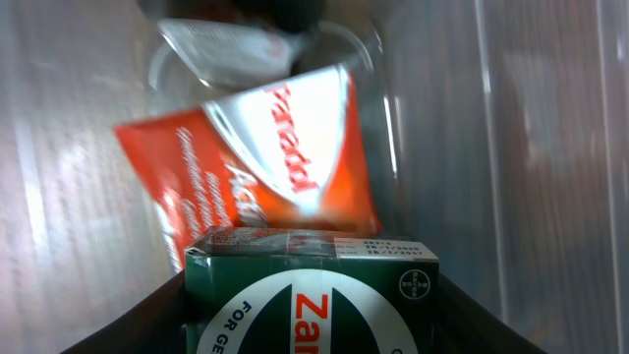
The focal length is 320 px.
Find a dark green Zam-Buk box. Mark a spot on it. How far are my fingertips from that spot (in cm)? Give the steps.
Where the fingertips would meet: pixel (310, 292), depth ~ 9.5 cm
Dark green Zam-Buk box: pixel (302, 290), depth ~ 7.4 cm
Ahead = object depth - fingertip depth = 7.4 - 9.5 = -2.1 cm
Right of the fingertips ~ -0.2 cm
Down from the fingertips ~ -0.8 cm
Straight-line distance = sqrt(ahead**2 + right**2 + down**2) = sqrt((-2.1)**2 + (-0.2)**2 + (-0.8)**2) = 2.3 cm
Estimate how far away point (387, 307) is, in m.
0.075
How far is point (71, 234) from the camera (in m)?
0.141
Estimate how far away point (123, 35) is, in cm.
14.0
